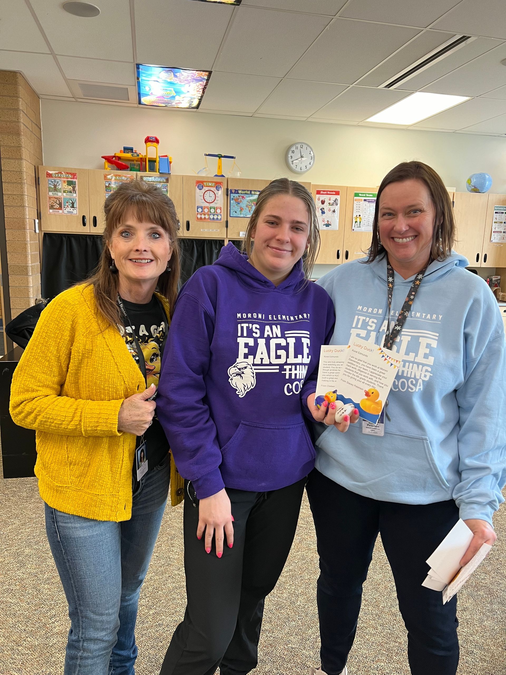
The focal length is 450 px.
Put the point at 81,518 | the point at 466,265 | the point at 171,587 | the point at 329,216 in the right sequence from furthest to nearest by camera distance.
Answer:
the point at 329,216 > the point at 171,587 > the point at 466,265 > the point at 81,518

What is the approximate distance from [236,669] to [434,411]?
103 cm

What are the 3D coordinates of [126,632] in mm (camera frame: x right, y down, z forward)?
(-390, 911, 1395)

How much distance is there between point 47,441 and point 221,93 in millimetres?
4029

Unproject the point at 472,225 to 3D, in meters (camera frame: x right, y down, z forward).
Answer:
(2.66, -1.36, 5.46)

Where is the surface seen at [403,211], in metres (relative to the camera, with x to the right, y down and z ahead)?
(0.43, -0.36, 1.28)

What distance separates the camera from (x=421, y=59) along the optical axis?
3.51 metres

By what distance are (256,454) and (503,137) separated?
20.6 feet

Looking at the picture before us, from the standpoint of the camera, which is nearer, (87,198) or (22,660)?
(22,660)

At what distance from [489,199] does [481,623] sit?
4885 millimetres

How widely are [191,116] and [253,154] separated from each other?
2.54 ft

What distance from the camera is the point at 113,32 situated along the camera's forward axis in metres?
3.09

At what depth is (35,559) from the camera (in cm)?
229

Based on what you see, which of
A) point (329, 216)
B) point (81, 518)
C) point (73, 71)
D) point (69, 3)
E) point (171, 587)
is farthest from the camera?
point (329, 216)

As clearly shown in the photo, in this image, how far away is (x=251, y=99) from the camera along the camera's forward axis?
4430 mm

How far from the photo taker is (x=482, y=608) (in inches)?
80.7

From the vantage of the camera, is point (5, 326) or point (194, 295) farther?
point (5, 326)

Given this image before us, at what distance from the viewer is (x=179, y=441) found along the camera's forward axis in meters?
1.15

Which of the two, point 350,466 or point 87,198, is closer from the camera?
point 350,466

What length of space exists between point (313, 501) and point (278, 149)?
461cm

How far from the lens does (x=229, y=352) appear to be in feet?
3.92

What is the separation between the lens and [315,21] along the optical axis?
2900 mm

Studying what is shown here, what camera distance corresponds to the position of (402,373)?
4.08 ft
